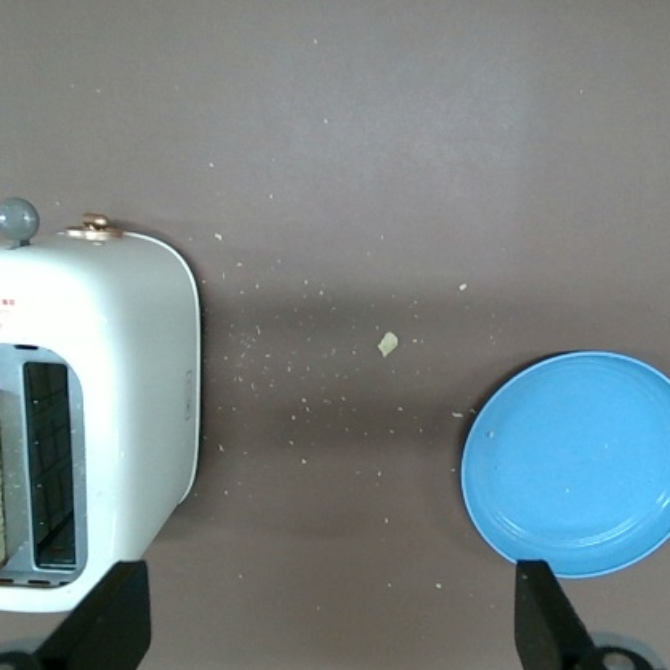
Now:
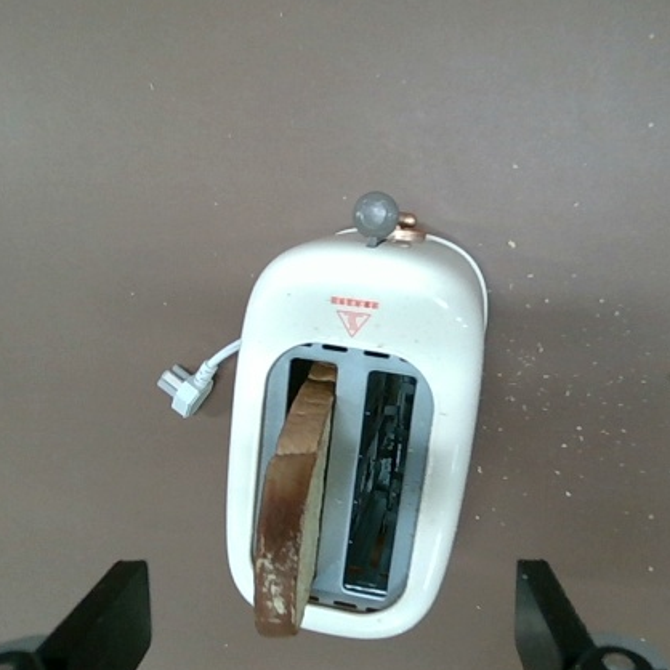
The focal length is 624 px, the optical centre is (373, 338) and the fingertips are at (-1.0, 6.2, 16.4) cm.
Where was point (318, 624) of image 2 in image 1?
out of view
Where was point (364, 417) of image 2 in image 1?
[28, 406]
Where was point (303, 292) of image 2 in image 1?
out of view
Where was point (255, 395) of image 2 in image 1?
out of view
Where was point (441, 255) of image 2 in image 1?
[98, 252]
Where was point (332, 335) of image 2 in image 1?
out of view
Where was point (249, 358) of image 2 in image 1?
out of view
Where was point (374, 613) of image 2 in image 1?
[64, 586]
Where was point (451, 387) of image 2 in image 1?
[100, 371]
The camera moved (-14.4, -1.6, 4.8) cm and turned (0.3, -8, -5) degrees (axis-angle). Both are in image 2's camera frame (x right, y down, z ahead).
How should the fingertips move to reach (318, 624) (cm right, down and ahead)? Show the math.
Match in image 1: out of view, so can't triangulate
Estimated depth ≈ 35.0 cm
Right of the camera ≈ -3.2 cm
Down from the camera ≈ 16.2 cm
From the fingertips = (right, down, depth) - fingertips = (-3.2, 16.2, 35.0) - (-1.0, 6.2, 16.4) = (-2.2, 10.0, 18.6) cm
Would closing now pinch that exact spot? no
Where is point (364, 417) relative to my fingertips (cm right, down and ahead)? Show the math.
Match in image 1: (28, 406)
Lens distortion: small
Corrected for the turn = (28, 406) rotated by (-0.3, 8, 5) degrees = (130, 380)
Shift in x = 130 - 364 = -234 px
Pixels from centre = 130 - 373 = -243 px
Depth = (focal length · move right - pixels from centre · move ahead) / shift = (624 · (-14.4) - (-243) · 4.8) / (-234) = (-8985.6 - (-1166.4)) / (-234) = -7819.2 / (-234) = 33.4 cm
Right of the camera = (x - centre x) · depth / focal length = (364 - 373) · 33.4 / 624 = -0.5 cm
Down from the camera = (y - centre y) · depth / focal length = (417 - 338) · 33.4 / 624 = 4.2 cm
From the fingertips = (right, down, depth) - fingertips = (-0.5, 4.2, 33.4) - (-1.0, 6.2, 16.4) = (0.5, -2.0, 17.0) cm
Would closing now pinch that exact spot? no
